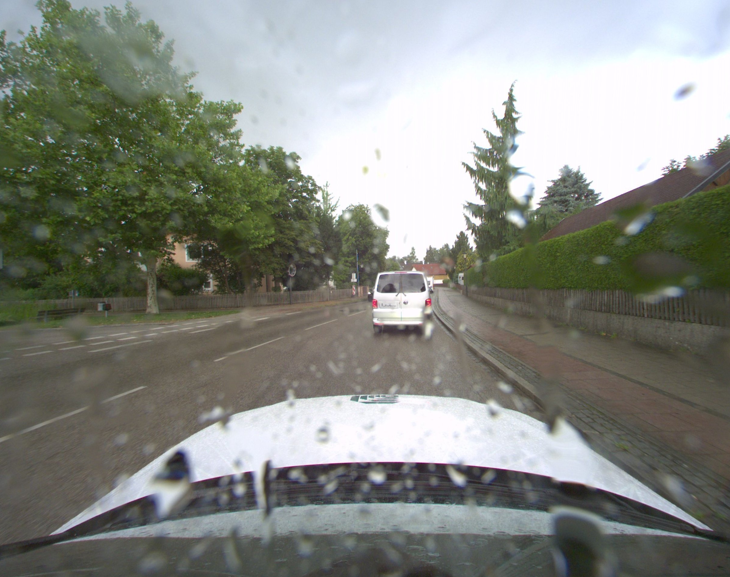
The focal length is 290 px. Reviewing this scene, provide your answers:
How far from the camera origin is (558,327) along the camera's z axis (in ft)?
26.8

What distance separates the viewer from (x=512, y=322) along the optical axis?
9.63 m

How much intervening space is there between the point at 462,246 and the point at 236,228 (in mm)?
46816

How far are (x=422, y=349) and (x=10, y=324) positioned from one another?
1999 cm

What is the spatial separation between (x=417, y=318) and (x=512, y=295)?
262 inches

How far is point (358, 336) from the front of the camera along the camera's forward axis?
870cm

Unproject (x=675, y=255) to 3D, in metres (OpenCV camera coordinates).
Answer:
(5.42, -0.56, 5.00)

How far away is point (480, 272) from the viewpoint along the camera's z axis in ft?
61.1

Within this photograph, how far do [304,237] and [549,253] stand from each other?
15.2m

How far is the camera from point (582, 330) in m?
7.44

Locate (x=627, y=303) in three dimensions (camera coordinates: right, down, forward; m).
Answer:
(5.72, 0.32, 6.28)

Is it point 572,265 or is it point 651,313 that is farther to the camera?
point 572,265

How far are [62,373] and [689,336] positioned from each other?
1118 centimetres

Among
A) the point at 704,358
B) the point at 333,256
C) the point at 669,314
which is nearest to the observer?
the point at 704,358

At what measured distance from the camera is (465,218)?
21100mm

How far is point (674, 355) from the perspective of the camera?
482 cm

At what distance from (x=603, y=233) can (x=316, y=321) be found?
32.9 ft

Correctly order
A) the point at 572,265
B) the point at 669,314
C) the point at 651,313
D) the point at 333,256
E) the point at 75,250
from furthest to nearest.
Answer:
the point at 333,256 > the point at 75,250 > the point at 572,265 > the point at 651,313 > the point at 669,314

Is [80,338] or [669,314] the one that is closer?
[669,314]

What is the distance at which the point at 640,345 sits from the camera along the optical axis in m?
5.59

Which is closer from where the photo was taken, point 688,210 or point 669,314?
point 688,210

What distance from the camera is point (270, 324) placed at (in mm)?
12184

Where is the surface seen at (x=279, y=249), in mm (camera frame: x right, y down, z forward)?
(-5835, -2633, 20085)
